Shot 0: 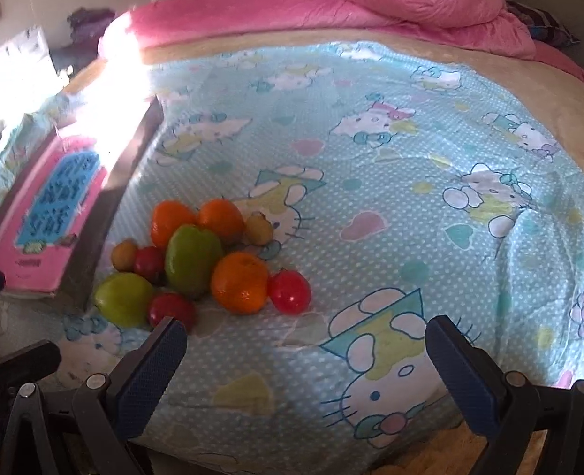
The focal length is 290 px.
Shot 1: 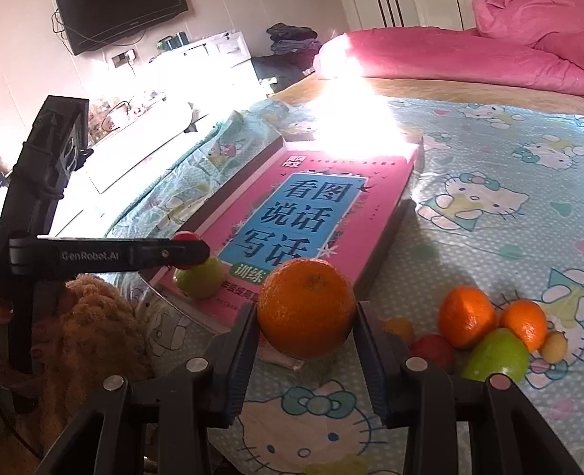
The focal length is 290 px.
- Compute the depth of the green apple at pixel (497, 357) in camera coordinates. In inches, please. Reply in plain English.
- Around 4.7 inches.
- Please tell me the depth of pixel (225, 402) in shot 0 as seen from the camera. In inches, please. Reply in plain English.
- Pixel (225, 402) in shot 0 sits about 6.0 inches away.
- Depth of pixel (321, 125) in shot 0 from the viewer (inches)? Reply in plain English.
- Maybe 12.3 inches.
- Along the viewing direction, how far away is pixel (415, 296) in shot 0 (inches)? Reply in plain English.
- It's about 7.0 inches away.
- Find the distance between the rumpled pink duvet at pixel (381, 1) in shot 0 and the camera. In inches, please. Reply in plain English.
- That's 18.7 inches.
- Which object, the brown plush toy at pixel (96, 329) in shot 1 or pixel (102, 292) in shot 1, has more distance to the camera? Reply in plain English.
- Looks like pixel (102, 292) in shot 1.
